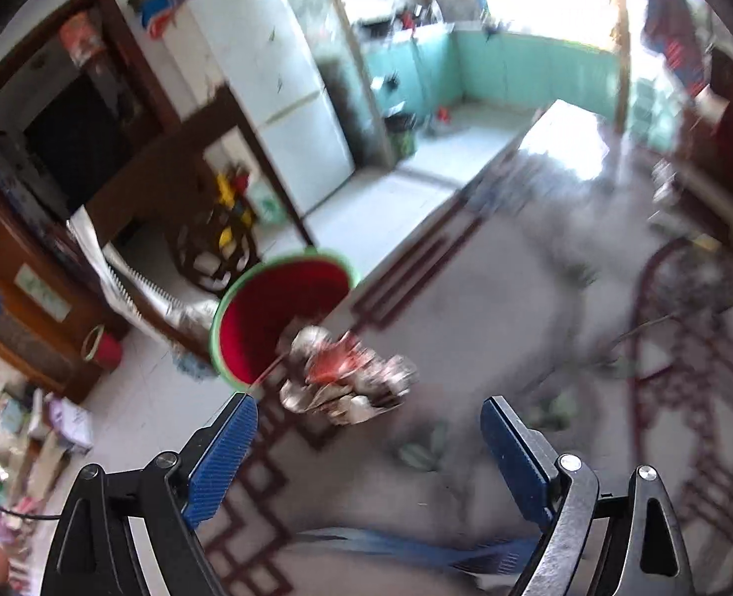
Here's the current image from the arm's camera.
Is the distance from the camera to the spot at x=111, y=304 greater than the distance to the spot at x=276, y=559? Answer yes or no.

yes

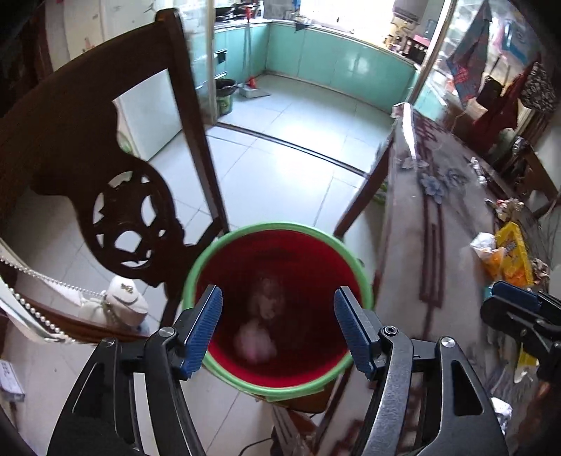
Is the distance from the camera to the spot at x=123, y=191 greater than the distance to the spot at x=96, y=277? Answer yes or no.

no

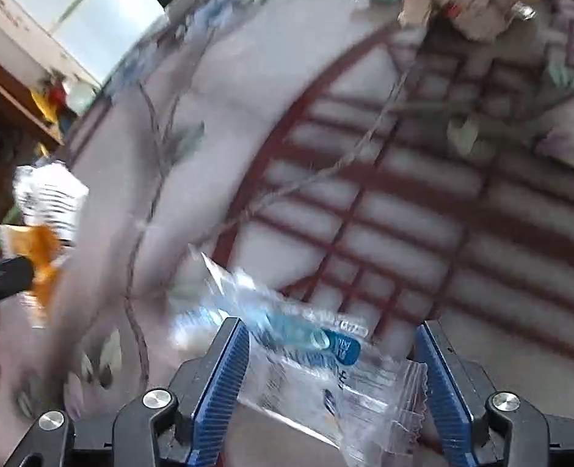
Is the distance from the camera to the spot at x=397, y=7 greater than the distance to the spot at x=558, y=79? Answer yes or no.

yes

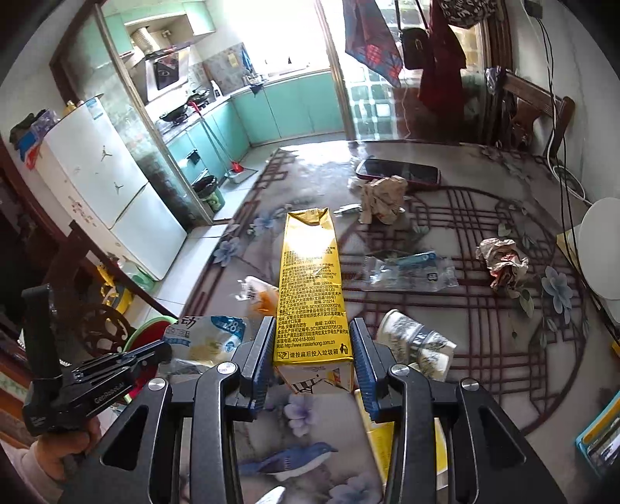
Is the distance from the camera to the spot at x=458, y=121 greater than the distance to the spot at x=157, y=280? Answer yes or no.

no

